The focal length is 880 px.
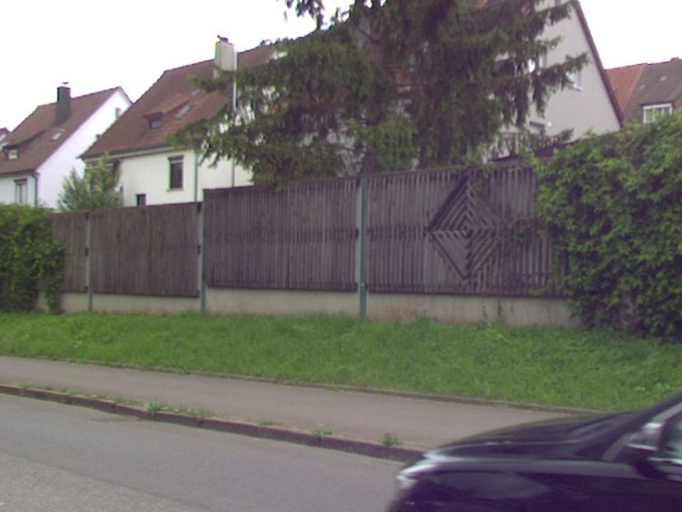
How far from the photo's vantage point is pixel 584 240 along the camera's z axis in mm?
12253

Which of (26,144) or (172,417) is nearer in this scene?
(172,417)

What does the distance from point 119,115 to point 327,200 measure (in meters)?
39.6

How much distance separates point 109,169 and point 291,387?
32981mm

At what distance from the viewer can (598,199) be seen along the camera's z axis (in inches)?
469

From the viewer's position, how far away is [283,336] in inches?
623

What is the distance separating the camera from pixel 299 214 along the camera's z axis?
1721 centimetres

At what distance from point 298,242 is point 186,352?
2.86 metres

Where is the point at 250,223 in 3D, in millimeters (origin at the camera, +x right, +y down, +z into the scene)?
(-1810, -654, 18308)

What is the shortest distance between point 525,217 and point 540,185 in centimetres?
53

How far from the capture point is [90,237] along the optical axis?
23.1 metres

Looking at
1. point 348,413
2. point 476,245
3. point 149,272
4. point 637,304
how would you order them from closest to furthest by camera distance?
point 348,413 → point 637,304 → point 476,245 → point 149,272

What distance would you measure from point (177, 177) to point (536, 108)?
81.7 ft

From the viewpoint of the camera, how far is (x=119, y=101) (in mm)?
53432

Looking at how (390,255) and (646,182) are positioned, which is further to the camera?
(390,255)

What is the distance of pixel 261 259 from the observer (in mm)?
18036

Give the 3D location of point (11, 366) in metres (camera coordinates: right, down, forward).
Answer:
(-6.83, 2.25, 19.23)

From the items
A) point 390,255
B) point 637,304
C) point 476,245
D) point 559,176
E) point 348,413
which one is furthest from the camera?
point 390,255

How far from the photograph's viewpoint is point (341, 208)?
16300mm

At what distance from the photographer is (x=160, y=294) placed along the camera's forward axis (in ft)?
67.9

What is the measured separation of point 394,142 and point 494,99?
3.77 metres

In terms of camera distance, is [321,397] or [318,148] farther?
[318,148]

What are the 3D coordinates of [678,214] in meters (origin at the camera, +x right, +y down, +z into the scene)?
(4.23, -0.51, 10.71)
